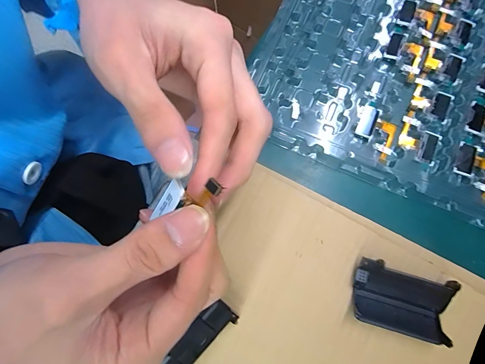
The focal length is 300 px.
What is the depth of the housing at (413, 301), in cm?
23.1
